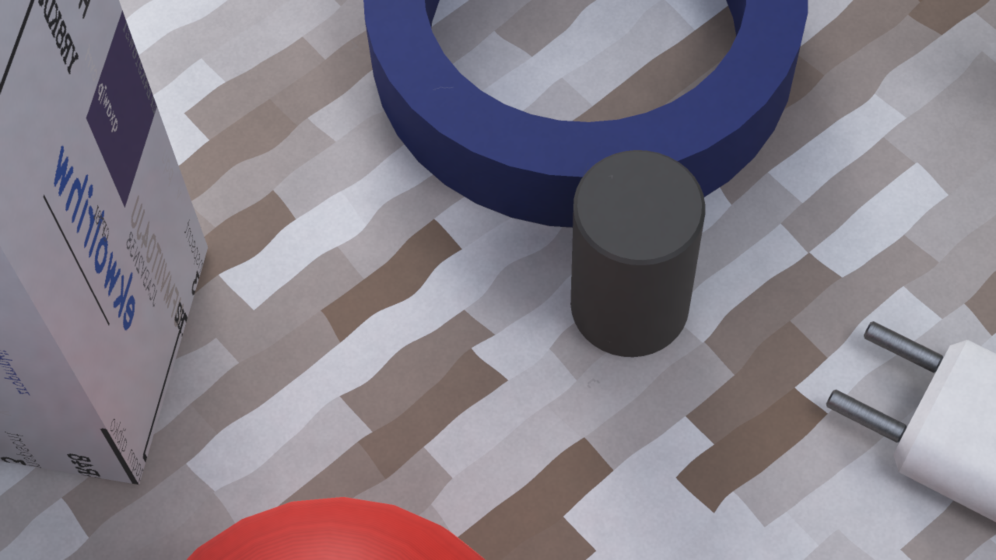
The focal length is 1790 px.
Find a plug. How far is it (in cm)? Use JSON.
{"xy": [941, 421], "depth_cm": 37.9}
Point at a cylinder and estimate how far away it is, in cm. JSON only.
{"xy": [635, 251], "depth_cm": 36.3}
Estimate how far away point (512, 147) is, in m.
0.402
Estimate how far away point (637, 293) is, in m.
0.374
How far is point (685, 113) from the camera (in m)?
0.404
